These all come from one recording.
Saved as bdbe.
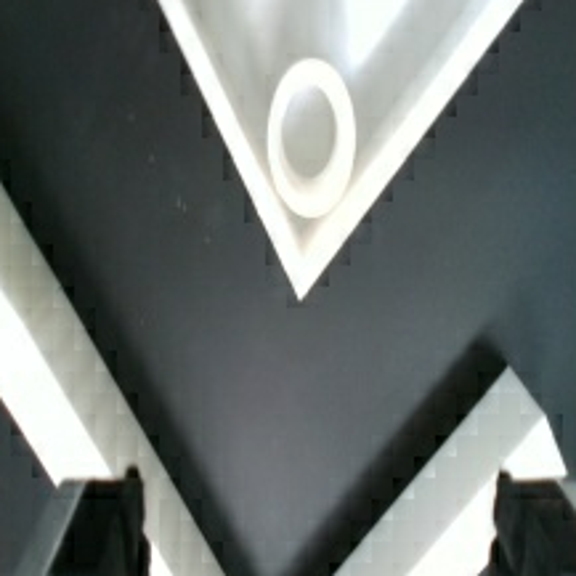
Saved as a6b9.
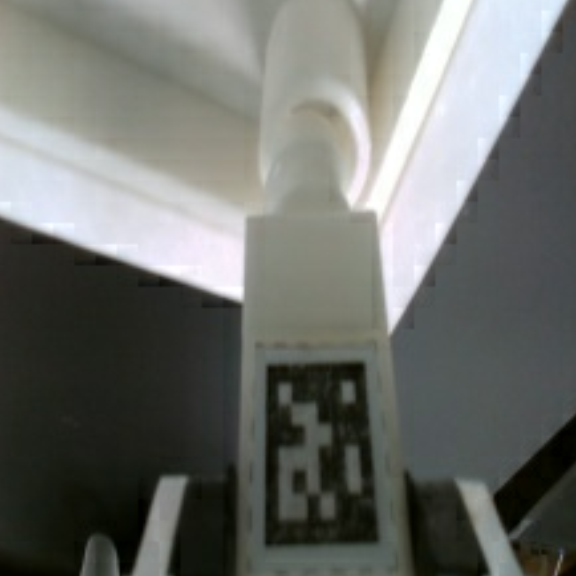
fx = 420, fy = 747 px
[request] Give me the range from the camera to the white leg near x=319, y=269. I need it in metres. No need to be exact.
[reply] roughly 0.08 m
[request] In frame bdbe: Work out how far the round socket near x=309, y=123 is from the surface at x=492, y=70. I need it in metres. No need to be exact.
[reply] roughly 0.08 m
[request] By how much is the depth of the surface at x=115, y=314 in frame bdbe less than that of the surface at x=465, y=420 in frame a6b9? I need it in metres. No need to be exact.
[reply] 0.06 m
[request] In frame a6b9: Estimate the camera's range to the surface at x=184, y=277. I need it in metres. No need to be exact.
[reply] roughly 0.15 m
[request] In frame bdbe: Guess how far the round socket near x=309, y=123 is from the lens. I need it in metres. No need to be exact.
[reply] roughly 0.18 m
